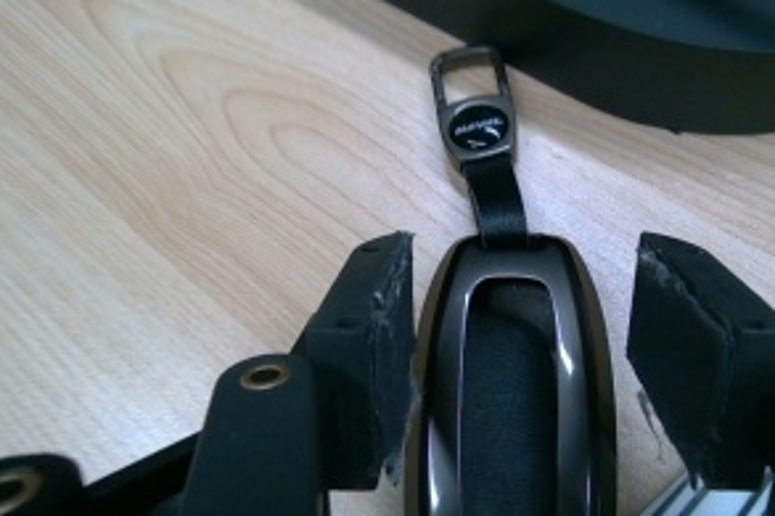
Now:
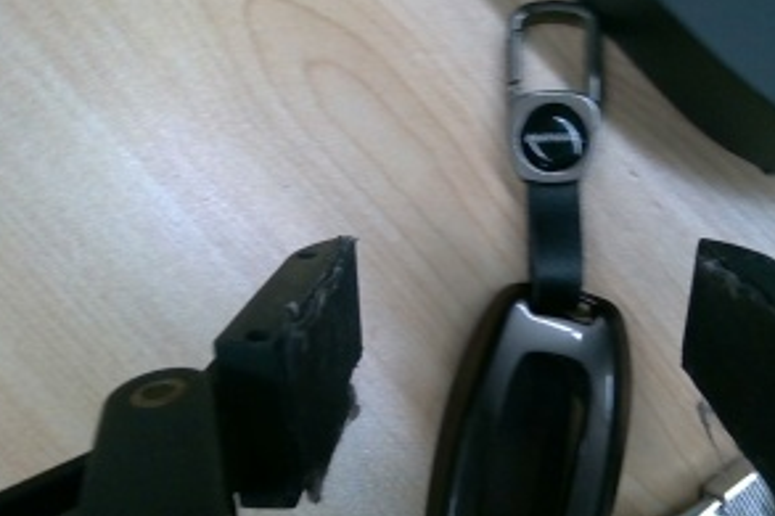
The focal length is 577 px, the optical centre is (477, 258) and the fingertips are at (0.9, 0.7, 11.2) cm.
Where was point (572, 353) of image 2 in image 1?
[527, 274]
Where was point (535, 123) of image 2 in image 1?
[461, 121]
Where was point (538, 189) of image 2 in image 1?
[473, 165]
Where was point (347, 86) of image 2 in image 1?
[306, 137]
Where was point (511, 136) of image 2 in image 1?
[445, 139]
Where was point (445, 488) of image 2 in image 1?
[422, 441]
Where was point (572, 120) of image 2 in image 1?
[492, 113]
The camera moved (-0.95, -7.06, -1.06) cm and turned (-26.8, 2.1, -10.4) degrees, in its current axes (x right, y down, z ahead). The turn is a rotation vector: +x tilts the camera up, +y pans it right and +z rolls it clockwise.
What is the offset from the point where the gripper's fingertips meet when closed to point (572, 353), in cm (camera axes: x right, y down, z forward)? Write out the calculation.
In image 1: (527, 274)
Lens distortion: small
Corrected for the turn = (527, 274) rotated by (26.8, -2.1, 10.4) degrees = (532, -3)
Shift in y = -3 − 353 = -356 px
Pixels from centre = -3 − 258 = -261 px
Depth = (focal length × move down − pixels from centre × move ahead) ÷ shift = (577 × (-7.06) − (-261) × (-1.06)) ÷ (-356) = (-4073.62 − 276.66) ÷ (-356) = -4350.28 ÷ (-356) = 12.2 cm
Right of the camera = (x − centre x) × depth ÷ focal length = (572 − 477) × 12.2 ÷ 577 = 2.0 cm
Down from the camera = (y − centre y) × depth ÷ focal length = (353 − 258) × 12.2 ÷ 577 = 2.0 cm
Offset = (right, down, depth) − fingertips = (2.0, 2.0, 12.2) − (0.9, 0.7, 11.2) = (1.1, 1.3, 1.0) cm
Is that point where the fingertips would close? maybe
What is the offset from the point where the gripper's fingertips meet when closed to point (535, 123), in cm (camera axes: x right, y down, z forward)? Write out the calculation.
In image 1: (461, 121)
Lens distortion: small
Corrected for the turn = (461, 121) rotated by (26.8, -2.1, 10.4) degrees = (494, -231)
Shift in y = -231 − 123 = -354 px
Pixels from centre = -231 − 258 = -489 px
Depth = (focal length × move down − pixels from centre × move ahead) ÷ shift = (577 × (-7.06) − (-489) × (-1.06)) ÷ (-354) = (-4073.62 − 518.34) ÷ (-354) = -4591.96 ÷ (-354) = 13.0 cm
Right of the camera = (x − centre x) × depth ÷ focal length = (535 − 477) × 13.0 ÷ 577 = 1.3 cm
Down from the camera = (y − centre y) × depth ÷ focal length = (123 − 258) × 13.0 ÷ 577 = -3.0 cm
Offset = (right, down, depth) − fingertips = (1.3, -3.0, 13.0) − (0.9, 0.7, 11.2) = (0.4, -3.7, 1.8) cm
Is that point where the fingertips would close? no
